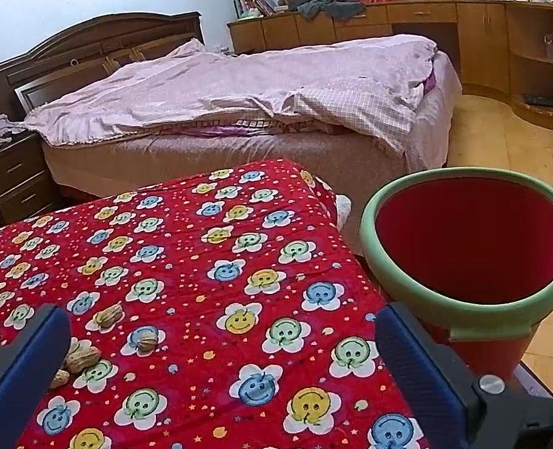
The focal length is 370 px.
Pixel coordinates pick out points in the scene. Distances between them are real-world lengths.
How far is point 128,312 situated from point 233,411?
0.527ft

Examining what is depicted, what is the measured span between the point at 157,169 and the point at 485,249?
1157 millimetres

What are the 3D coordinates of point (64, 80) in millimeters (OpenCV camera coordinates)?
(-1385, -952, 2046)

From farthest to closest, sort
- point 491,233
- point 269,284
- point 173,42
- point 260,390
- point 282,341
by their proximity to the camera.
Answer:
point 173,42
point 491,233
point 269,284
point 282,341
point 260,390

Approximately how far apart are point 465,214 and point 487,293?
131 millimetres

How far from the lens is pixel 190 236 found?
44.9 cm

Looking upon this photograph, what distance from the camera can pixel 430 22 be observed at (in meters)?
2.587

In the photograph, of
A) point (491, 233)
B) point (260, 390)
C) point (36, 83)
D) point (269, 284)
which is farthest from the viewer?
point (36, 83)

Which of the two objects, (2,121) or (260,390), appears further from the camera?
(2,121)

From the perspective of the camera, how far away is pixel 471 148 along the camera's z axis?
1.847 meters

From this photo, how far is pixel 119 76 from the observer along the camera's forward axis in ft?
7.178

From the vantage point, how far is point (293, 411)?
228 mm

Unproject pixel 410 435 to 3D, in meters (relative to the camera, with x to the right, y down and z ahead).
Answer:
(0.088, 0.131, 0.195)

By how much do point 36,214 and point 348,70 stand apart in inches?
70.46

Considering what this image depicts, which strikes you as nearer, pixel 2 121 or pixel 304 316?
pixel 304 316

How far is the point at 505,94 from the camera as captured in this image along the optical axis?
2397 millimetres

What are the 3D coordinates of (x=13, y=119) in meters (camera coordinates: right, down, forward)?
(-1.624, -0.644, 1.828)

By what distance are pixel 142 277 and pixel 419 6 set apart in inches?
125.17

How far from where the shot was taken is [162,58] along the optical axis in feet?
8.494

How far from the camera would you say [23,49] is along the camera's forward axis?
1795 millimetres

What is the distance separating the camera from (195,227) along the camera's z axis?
0.462 metres

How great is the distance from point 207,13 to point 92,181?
2474mm
